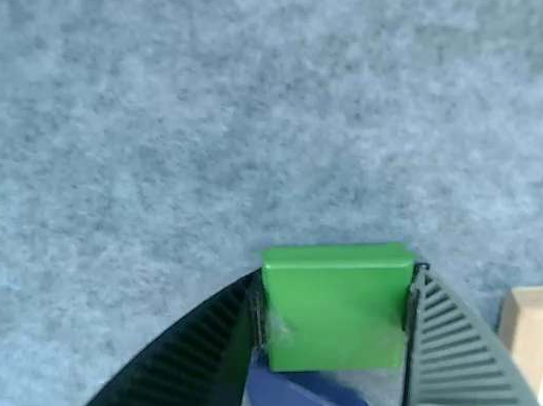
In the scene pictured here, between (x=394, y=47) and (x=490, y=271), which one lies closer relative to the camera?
(x=394, y=47)

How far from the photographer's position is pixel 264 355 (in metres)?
0.13

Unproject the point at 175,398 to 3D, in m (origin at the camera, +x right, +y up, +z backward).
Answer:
(-0.018, -0.036, -0.086)

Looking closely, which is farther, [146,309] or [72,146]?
[146,309]

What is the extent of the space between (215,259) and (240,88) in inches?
1.75

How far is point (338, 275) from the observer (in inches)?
4.29

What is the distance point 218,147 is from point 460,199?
0.06m

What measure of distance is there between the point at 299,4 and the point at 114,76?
0.134ft

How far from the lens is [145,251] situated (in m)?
0.12

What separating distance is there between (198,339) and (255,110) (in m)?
0.05

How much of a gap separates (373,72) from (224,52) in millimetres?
31

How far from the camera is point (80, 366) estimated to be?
14.1cm

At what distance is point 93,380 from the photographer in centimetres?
14.3

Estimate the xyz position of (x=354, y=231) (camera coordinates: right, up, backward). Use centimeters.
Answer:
(2.0, -0.7, -11.4)

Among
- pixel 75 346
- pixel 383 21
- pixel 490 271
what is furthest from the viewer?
pixel 75 346

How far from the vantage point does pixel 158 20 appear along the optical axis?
9.5 centimetres

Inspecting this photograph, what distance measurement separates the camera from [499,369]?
0.08 metres

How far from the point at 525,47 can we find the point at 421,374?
6.6 cm

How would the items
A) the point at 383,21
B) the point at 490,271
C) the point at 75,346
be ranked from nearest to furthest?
the point at 383,21, the point at 490,271, the point at 75,346

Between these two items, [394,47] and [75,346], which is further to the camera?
[75,346]

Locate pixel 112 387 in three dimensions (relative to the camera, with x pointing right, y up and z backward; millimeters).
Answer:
(-29, -34, -86)

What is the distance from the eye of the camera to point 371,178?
0.352 ft

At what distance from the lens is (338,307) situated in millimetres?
114
